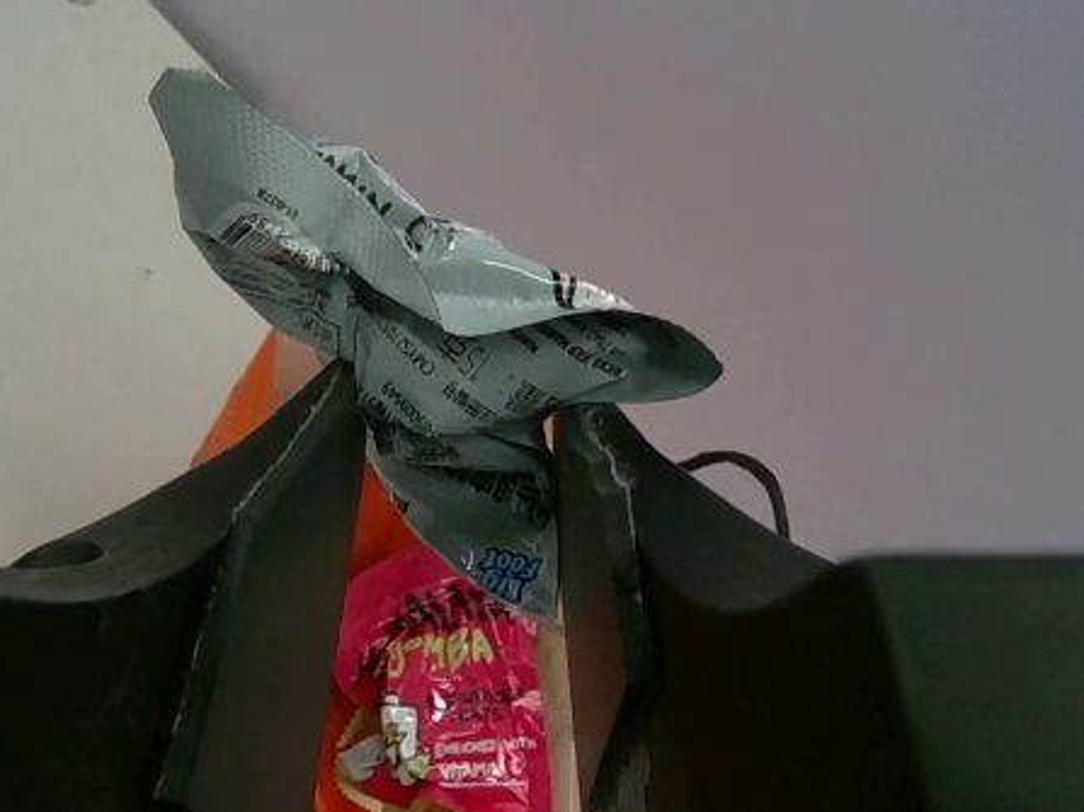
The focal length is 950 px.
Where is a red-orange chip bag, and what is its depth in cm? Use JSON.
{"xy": [437, 655], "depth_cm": 33.6}
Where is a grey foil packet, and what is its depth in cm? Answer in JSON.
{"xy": [469, 340], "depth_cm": 12.3}
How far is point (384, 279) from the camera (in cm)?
12.2
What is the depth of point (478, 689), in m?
0.331
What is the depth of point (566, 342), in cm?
12.2
